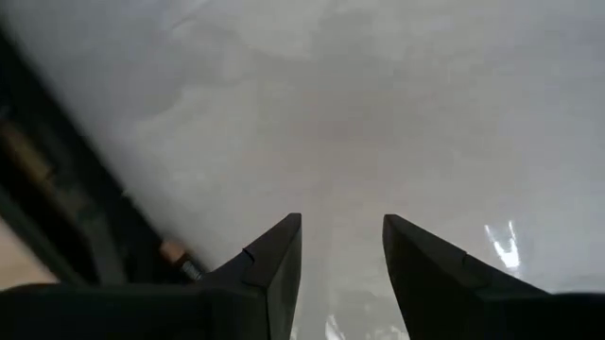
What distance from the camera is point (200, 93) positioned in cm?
16.4

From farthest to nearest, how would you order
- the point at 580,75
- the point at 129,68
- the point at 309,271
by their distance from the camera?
the point at 309,271
the point at 129,68
the point at 580,75

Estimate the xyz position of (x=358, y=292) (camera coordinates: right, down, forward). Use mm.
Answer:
(36, 81, 207)

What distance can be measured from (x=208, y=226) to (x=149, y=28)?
117 mm

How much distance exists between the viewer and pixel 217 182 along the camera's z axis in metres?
0.185

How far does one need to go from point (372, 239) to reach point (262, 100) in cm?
10.6

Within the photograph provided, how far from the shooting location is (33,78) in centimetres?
16.3

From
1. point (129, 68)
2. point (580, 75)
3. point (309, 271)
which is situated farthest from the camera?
point (309, 271)

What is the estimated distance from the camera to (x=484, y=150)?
159 mm

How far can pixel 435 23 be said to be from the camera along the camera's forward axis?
13.9cm

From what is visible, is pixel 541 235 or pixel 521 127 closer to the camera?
pixel 521 127

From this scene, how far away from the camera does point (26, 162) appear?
165 mm

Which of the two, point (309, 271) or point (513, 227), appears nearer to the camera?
point (513, 227)

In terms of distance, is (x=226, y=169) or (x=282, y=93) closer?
(x=282, y=93)

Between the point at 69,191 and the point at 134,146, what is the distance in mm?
44

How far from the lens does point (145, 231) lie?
0.195m

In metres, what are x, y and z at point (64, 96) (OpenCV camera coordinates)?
(-0.137, -0.044, 0.172)

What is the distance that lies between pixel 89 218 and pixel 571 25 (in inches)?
10.50

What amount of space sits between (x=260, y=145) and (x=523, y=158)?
5.51 inches

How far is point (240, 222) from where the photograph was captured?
194mm

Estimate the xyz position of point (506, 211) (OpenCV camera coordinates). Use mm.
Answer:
(114, 21, 172)

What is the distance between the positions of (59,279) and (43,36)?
146 millimetres

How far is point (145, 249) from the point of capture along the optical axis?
191 millimetres
